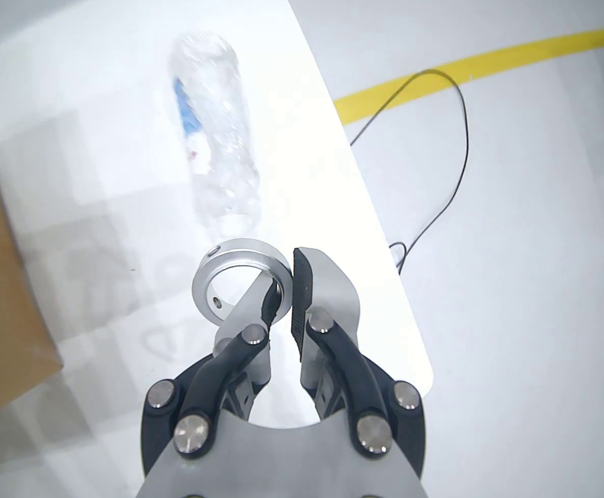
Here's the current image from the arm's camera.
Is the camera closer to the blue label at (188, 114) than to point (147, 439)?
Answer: No
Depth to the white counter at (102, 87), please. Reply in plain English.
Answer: From the viewpoint of this photo, the white counter at (102, 87) is 24.2 centimetres away.
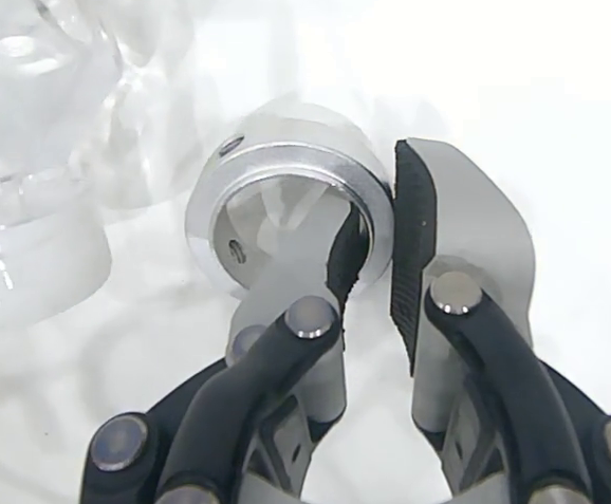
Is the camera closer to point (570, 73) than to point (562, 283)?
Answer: Yes
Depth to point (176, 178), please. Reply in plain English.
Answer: From the viewpoint of this photo, point (176, 178) is 14.0 centimetres away.
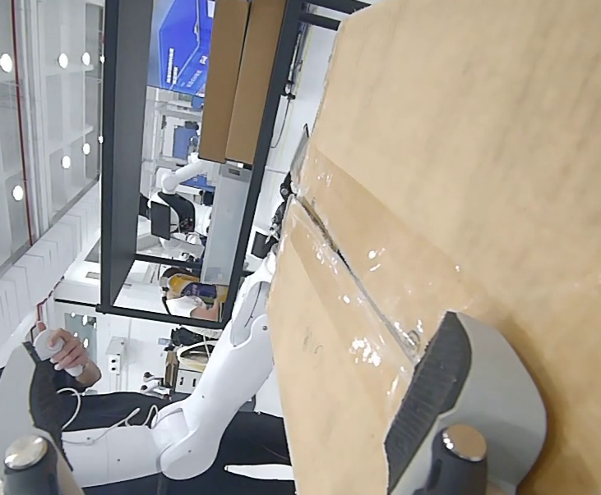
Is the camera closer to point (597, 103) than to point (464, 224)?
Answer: Yes
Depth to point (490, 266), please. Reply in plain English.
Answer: From the viewpoint of this photo, point (490, 266) is 11.2 centimetres away.
